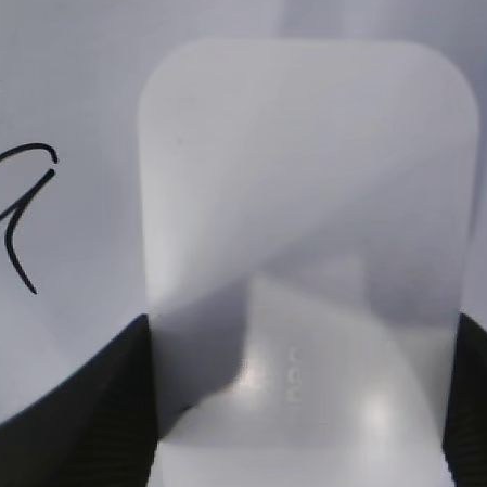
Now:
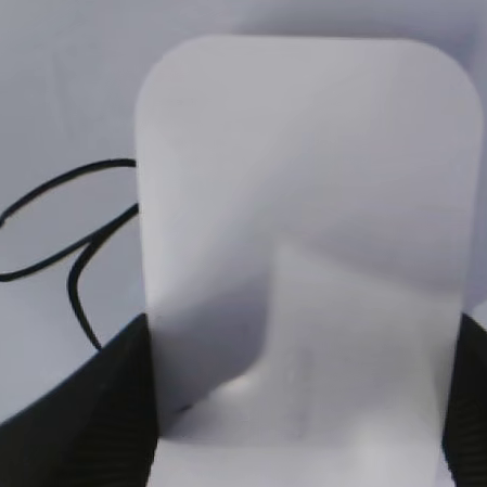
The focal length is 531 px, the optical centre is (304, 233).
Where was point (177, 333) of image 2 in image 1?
moved
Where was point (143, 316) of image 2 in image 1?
on the gripper
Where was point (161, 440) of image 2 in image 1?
moved
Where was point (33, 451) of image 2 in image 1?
on the gripper
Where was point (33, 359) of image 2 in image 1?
out of view
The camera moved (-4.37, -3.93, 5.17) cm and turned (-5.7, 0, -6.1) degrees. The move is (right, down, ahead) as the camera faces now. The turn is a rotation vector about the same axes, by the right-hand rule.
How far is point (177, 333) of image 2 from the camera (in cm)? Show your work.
Same point in image 1: it moved, so can't triangulate
Estimated depth ≈ 10.8 cm
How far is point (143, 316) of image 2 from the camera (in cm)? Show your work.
Same point in image 1: it moves with the camera, so can't triangulate
Estimated depth ≈ 11.2 cm
